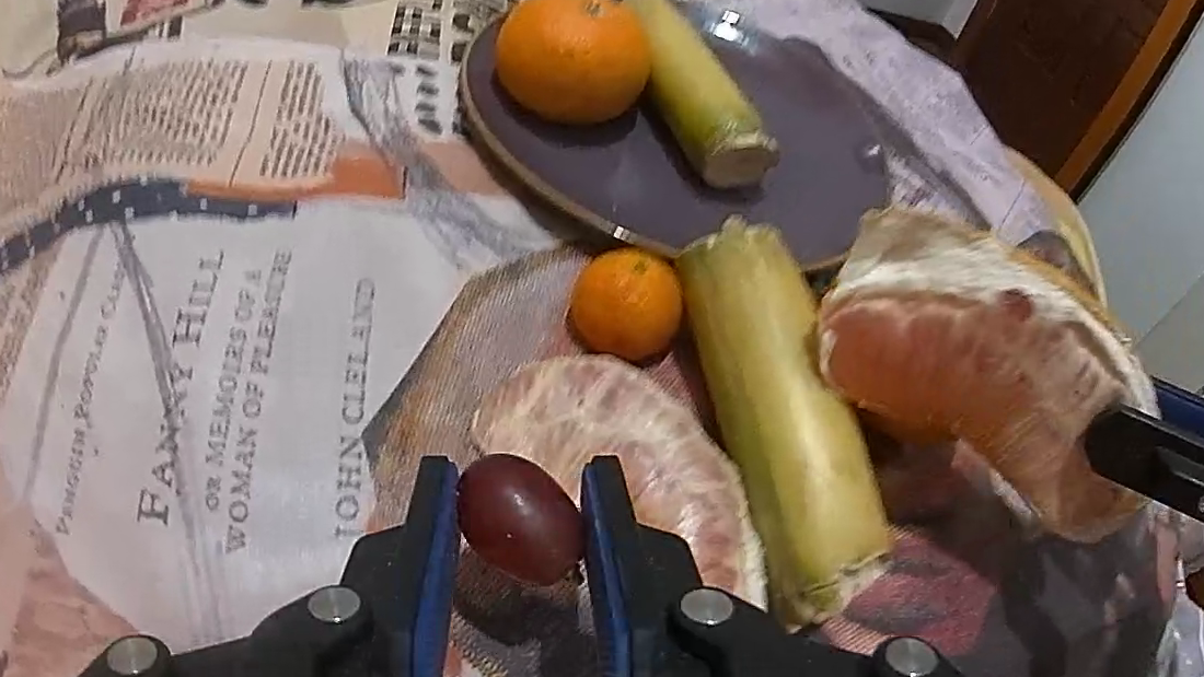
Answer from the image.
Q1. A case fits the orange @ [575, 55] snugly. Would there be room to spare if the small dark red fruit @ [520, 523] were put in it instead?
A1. yes

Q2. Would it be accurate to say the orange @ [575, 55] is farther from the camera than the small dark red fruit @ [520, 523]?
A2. yes

